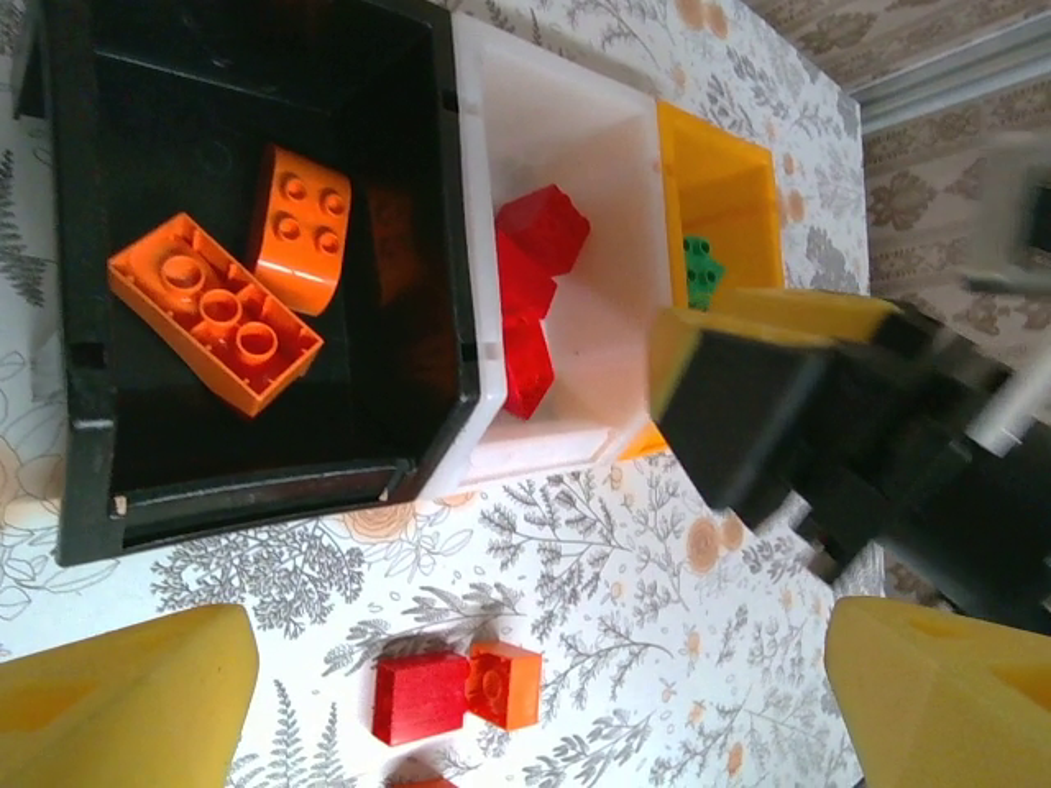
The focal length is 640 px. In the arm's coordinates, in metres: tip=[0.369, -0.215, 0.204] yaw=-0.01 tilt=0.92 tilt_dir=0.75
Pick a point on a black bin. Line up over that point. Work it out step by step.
Black bin: pixel (166, 97)
Going straight down, the gripper lands at: (181, 542)
Gap right in the image ~ -0.017 m
Gap up in the image ~ 0.161 m
Image right, in the arm's axes = (cos(yaw), sin(yaw)) = (cos(-0.01), sin(-0.01)) = (1.000, -0.010)
Image up, in the arm's axes = (-sin(yaw), cos(yaw)) = (0.010, 1.000)
Move = gap right * image right + gap up * image up = -0.017 * (1.000, -0.010) + 0.161 * (0.010, 1.000) = (-0.015, 0.161) m
New position = tip + move = (0.369, -0.215) + (-0.015, 0.161) = (0.354, -0.054) m
Distance to move = sqrt((-0.015)**2 + 0.161**2) = 0.162 m
Lined up to begin with (within 0.02 m)? 0.162 >= 0.02, so no
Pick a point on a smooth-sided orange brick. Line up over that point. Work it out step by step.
Smooth-sided orange brick: pixel (504, 672)
Going straight down, the gripper lands at: (181, 542)
Gap right in the image ~ 0.129 m
Gap up in the image ~ -0.066 m
Image right, in the arm's axes = (cos(yaw), sin(yaw)) = (cos(-0.01), sin(-0.01)) = (1.000, -0.010)
Image up, in the arm's axes = (-sin(yaw), cos(yaw)) = (0.010, 1.000)
Move = gap right * image right + gap up * image up = 0.129 * (1.000, -0.010) + (-0.066) * (0.010, 1.000) = (0.128, -0.067) m
New position = tip + move = (0.369, -0.215) + (0.128, -0.067) = (0.497, -0.282) m
Distance to move = sqrt(0.128**2 + (-0.067)**2) = 0.144 m
Lined up to begin with (within 0.02 m)? 0.144 >= 0.02, so no
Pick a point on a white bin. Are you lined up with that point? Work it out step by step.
White bin: pixel (546, 122)
Going straight down, the gripper lands at: (181, 542)
Gap right in the image ~ 0.133 m
Gap up in the image ~ 0.189 m
Image right, in the arm's axes = (cos(yaw), sin(yaw)) = (cos(-0.01), sin(-0.01)) = (1.000, -0.010)
Image up, in the arm's axes = (-sin(yaw), cos(yaw)) = (0.010, 1.000)
Move = gap right * image right + gap up * image up = 0.133 * (1.000, -0.010) + 0.189 * (0.010, 1.000) = (0.135, 0.188) m
New position = tip + move = (0.369, -0.215) + (0.135, 0.188) = (0.504, -0.027) m
Distance to move = sqrt(0.135**2 + 0.188**2) = 0.231 m
Lined up (within 0.02 m)? 0.231 >= 0.02, so no
